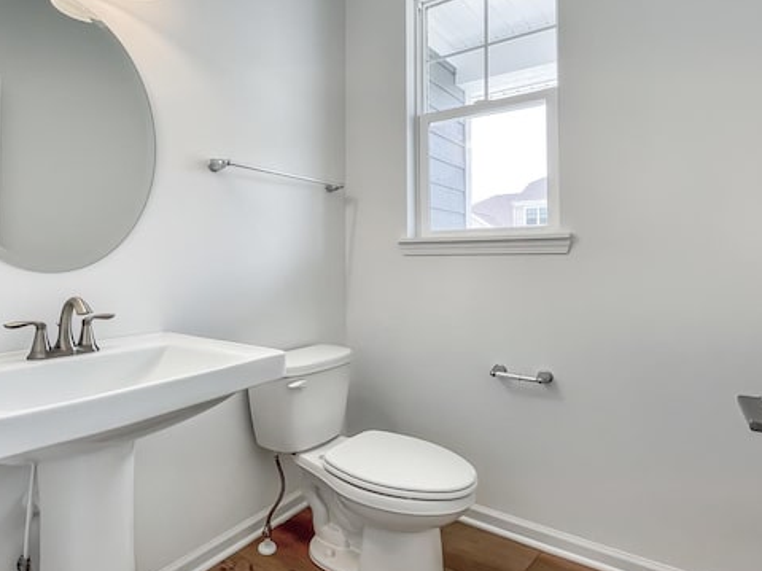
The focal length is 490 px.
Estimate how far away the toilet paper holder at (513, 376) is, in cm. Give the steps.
Edge pixels: (489, 370), (554, 379)
True span ≈ 23.5 cm
Span in the image = sqrt((554 - 489)^2 + (379 - 370)^2) = 66 px
Depth = focal length * true span / span in the image = 490 * 23.5 / 66 = 174.5 cm
